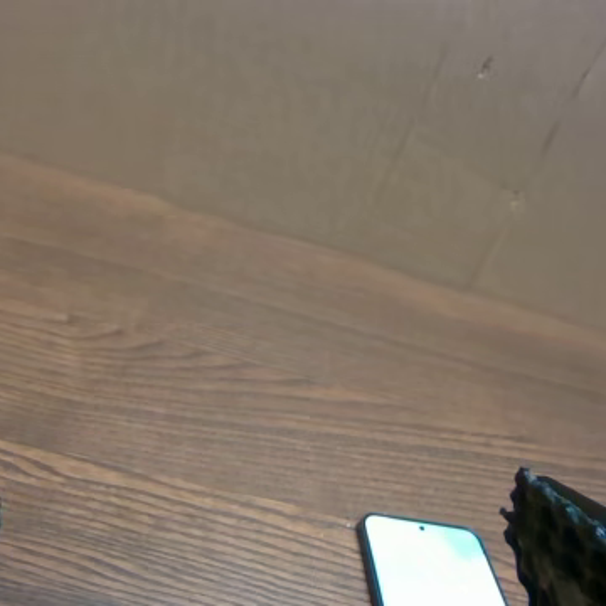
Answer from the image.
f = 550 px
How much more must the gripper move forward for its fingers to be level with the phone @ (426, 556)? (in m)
0.136 metres
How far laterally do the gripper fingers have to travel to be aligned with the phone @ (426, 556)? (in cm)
Right: 9.3 centimetres
